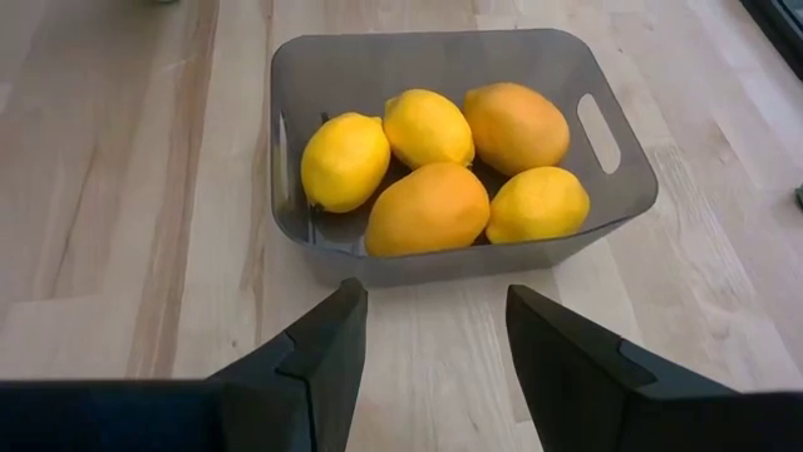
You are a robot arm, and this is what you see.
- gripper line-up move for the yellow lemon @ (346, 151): Left 0.045m and up 0.013m.
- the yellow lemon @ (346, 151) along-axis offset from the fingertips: 0.146m.
